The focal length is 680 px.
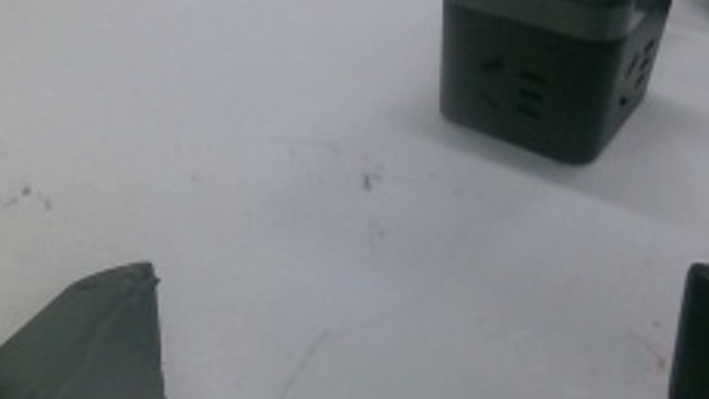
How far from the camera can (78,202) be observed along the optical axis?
224mm

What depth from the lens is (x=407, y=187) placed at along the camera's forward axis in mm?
219

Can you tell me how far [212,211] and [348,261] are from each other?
5.0 cm

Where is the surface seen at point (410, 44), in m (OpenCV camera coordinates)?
(0.023, -0.064, 0.285)

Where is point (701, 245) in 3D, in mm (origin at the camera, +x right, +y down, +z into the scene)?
(99, 13, 191)

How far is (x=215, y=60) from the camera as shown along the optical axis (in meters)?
0.287

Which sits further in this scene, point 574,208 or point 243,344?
point 574,208

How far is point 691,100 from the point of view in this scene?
245 mm

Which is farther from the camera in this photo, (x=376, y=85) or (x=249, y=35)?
(x=249, y=35)

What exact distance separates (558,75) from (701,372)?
0.427 feet

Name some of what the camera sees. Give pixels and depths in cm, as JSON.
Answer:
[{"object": "socket cube", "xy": [558, 32], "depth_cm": 19.7}]

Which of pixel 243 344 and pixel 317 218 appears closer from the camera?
pixel 243 344

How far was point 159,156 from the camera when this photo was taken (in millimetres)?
240

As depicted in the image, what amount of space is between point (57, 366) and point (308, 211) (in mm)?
146

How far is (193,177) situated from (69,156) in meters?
0.050

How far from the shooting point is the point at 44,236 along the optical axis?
0.699 ft

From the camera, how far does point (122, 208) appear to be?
0.221 meters

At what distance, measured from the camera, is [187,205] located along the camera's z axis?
220mm
